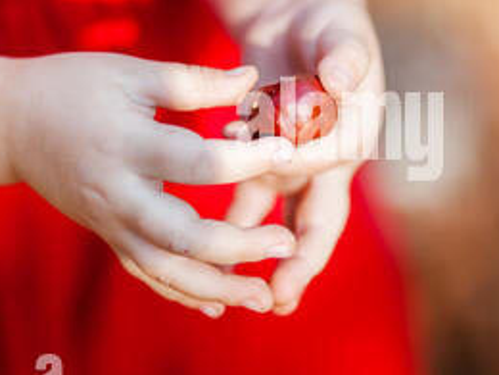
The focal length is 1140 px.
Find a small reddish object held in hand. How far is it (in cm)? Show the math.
Pixel: (290, 110)
Edge pixels: (244, 112), (334, 108)
Size in the image = √((334 − 244)² + (112 − 108)²) = 90 px
Real size ≈ 2.8 cm
Depth = focal length × real size / size in the image = 1140 × 2.8 / 90 = 35.5 cm
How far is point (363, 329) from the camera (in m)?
0.425
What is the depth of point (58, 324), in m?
0.406
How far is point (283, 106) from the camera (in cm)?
35.2
